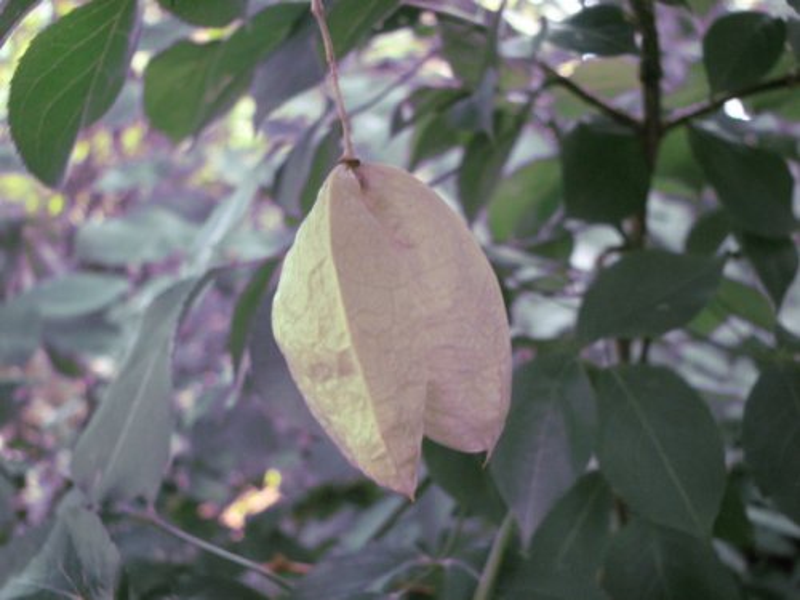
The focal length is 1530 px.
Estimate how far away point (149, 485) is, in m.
0.31
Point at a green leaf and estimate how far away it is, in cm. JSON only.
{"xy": [135, 412], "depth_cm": 32.2}
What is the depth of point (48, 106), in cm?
29.8
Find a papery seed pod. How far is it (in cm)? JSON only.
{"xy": [394, 324], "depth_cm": 23.9}
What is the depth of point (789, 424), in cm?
32.1
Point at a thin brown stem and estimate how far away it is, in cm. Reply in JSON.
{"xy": [589, 96], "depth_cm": 36.9}
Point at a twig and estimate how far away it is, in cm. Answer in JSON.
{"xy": [205, 544], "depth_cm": 32.9}
